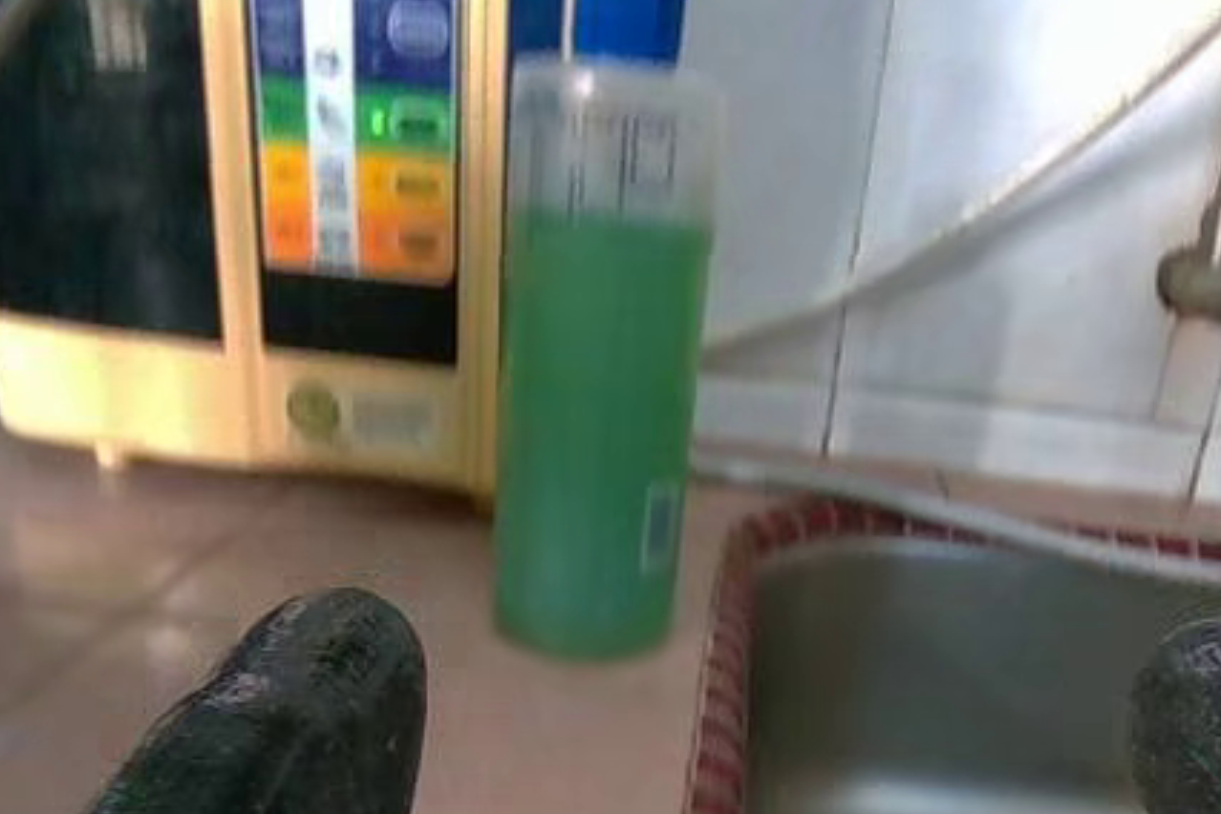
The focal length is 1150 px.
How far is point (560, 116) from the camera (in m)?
0.302
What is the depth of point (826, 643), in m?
0.517
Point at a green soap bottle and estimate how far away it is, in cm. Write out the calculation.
Pixel: (603, 362)
Endpoints: (504, 280), (704, 293)
Size in pixels = √((704 − 504)² + (293 − 280)²) = 200 px
Physical size ≈ 5.7 cm
Distance from the camera = focal length × physical size / size in pixels = 1150 × 5.7 / 200 = 32.8 cm
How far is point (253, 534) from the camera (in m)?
0.423
